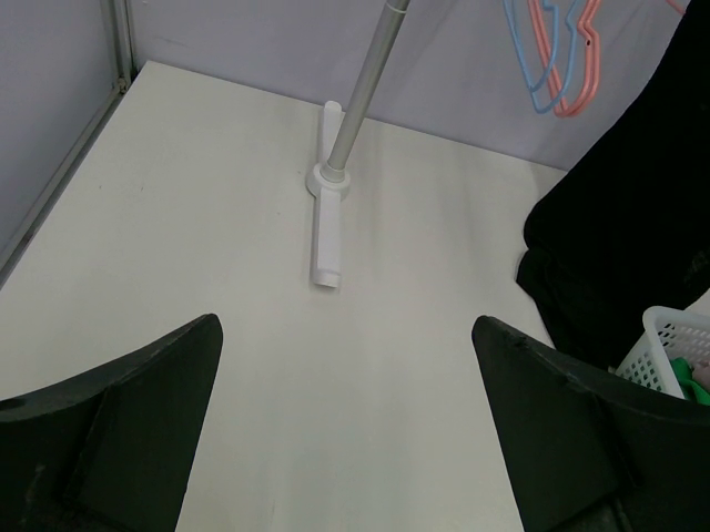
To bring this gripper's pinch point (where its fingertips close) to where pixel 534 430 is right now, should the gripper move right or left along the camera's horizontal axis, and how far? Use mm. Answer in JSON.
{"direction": "right", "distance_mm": 44}

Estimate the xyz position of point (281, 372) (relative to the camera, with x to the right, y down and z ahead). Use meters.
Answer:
(-0.077, 0.105, 0.442)

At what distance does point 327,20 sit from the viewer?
2.090 ft

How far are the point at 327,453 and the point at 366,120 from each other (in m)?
0.56

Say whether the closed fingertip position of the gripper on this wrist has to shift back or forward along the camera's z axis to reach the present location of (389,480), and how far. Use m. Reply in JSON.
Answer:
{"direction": "forward", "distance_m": 0.260}

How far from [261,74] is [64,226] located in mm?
394

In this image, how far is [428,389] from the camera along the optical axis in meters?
0.48

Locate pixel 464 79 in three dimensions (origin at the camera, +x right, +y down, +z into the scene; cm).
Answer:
(17.7, -31.5, 70.9)

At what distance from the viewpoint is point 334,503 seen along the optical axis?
38.4cm

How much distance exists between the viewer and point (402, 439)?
0.44 meters

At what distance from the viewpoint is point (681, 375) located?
500 millimetres

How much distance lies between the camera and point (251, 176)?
598 millimetres

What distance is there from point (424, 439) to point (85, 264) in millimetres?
399

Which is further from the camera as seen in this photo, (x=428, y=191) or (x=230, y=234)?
(x=428, y=191)

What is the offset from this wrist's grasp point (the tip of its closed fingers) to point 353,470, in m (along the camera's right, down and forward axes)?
(-0.001, 0.170, 0.256)

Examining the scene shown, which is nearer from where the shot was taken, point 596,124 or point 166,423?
point 166,423

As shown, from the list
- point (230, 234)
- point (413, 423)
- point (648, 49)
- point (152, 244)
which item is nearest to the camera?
point (413, 423)

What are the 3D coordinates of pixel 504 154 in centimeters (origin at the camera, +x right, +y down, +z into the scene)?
(28.3, -22.1, 82.6)

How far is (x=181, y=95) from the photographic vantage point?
658 mm

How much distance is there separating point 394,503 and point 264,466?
12.5 cm

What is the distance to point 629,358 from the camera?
534 millimetres

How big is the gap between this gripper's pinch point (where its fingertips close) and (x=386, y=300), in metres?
0.39

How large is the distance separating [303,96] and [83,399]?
2.402 ft

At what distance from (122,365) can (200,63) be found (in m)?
0.72

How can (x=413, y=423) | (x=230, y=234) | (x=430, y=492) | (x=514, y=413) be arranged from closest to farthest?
(x=514, y=413)
(x=430, y=492)
(x=413, y=423)
(x=230, y=234)

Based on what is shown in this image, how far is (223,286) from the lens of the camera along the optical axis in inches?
19.05
